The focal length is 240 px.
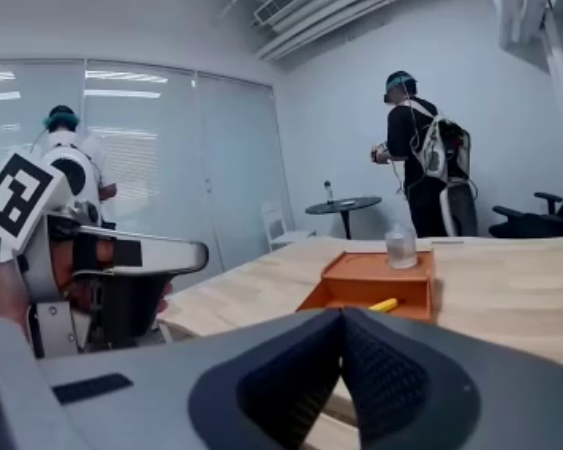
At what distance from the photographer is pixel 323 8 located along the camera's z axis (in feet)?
5.892

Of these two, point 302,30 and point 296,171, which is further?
point 296,171

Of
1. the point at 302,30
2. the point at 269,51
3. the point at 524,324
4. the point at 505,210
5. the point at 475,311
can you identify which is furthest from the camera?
the point at 269,51

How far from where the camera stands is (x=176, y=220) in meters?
2.288

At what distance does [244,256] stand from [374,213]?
59.95 inches

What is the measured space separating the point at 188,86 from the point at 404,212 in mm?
2593

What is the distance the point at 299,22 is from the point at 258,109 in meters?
1.125

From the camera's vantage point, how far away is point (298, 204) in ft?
10.562

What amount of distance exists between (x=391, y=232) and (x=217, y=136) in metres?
2.406

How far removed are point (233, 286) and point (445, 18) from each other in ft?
8.987

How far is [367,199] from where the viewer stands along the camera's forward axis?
2.217 meters

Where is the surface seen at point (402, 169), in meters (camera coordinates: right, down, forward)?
(1.182, -0.535, 2.104)

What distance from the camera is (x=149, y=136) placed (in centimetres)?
207.2

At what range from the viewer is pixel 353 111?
2344 millimetres

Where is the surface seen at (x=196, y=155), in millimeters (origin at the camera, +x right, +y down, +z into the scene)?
(-870, -674, 2369)

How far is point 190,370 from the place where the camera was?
85 mm

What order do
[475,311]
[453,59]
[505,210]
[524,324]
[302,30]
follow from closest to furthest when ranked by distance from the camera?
[524,324] < [475,311] < [505,210] < [453,59] < [302,30]

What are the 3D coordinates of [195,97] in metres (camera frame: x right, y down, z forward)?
(-0.944, -1.278, 2.282)

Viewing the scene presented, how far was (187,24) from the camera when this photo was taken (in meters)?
2.069

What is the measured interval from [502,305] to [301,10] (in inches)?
112.32

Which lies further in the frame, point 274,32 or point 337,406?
point 274,32

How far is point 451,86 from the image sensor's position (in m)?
1.559

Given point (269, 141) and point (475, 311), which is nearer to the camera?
point (475, 311)
